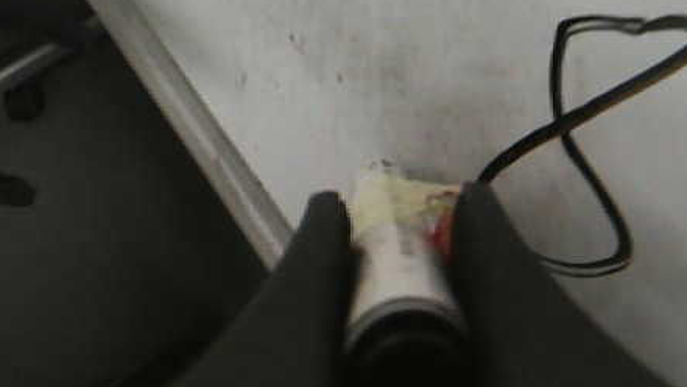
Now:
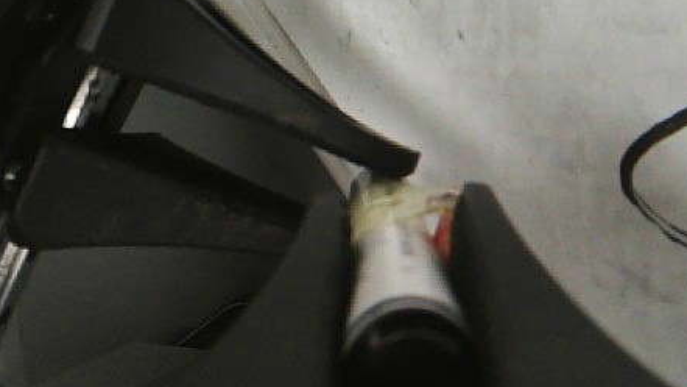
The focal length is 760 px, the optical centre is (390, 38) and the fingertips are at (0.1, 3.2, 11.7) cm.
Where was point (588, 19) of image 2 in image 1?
[442, 63]
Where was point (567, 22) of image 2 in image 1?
[426, 65]
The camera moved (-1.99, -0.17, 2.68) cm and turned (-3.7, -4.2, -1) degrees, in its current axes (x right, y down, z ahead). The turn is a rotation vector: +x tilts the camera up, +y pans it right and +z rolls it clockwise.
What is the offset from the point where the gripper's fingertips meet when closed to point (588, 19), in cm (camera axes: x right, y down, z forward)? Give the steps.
In image 1: (442, 63)
Lens distortion: small
Without the rotation = (442, 63) rotated by (3.7, 4.2, 1) degrees = (498, 15)
Parallax in x = 498 - 588 = -90 px
Pixels from centre = 498 - 390 = 108 px
Depth = (focal length * move right - pixels from centre * move ahead) / parallax = (760 * (-1.99) - 108 * 2.68) / (-90) = (-1512.4 - 289.44) / (-90) = -1801.84 / (-90) = 20.0 cm
Right of the camera = (x - centre x) * depth / focal length = (588 - 390) * 20.0 / 760 = 5.2 cm
Down from the camera = (y - centre y) * depth / focal length = (19 - 38) * 20.0 / 760 = -0.5 cm
Offset = (right, down, depth) - fingertips = (5.2, -0.5, 20.0) - (0.1, 3.2, 11.7) = (5.1, -3.7, 8.3) cm
Is that point where the fingertips would close? no
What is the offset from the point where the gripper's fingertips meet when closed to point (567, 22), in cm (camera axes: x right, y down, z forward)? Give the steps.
In image 1: (426, 65)
Lens distortion: small
Without the rotation = (426, 65) rotated by (3.7, 4.2, 1) degrees = (482, 17)
Parallax in x = 482 - 567 = -85 px
Pixels from centre = 482 - 390 = 92 px
Depth = (focal length * move right - pixels from centre * move ahead) / parallax = (760 * (-1.99) - 92 * 2.68) / (-85) = (-1512.4 - 246.56) / (-85) = -1758.96 / (-85) = 20.7 cm
Right of the camera = (x - centre x) * depth / focal length = (567 - 390) * 20.7 / 760 = 4.8 cm
Down from the camera = (y - centre y) * depth / focal length = (22 - 38) * 20.7 / 760 = -0.4 cm
Offset = (right, down, depth) - fingertips = (4.8, -0.4, 20.7) - (0.1, 3.2, 11.7) = (4.7, -3.6, 9.0) cm
Is that point where the fingertips would close? no
